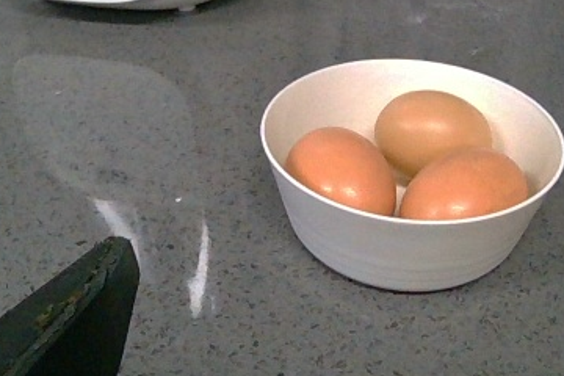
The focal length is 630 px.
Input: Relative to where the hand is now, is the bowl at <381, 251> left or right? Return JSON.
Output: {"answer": "right"}
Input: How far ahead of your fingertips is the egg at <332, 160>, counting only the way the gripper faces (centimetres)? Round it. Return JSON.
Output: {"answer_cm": 12}
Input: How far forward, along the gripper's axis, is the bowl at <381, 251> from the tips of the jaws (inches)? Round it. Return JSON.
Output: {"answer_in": 4}
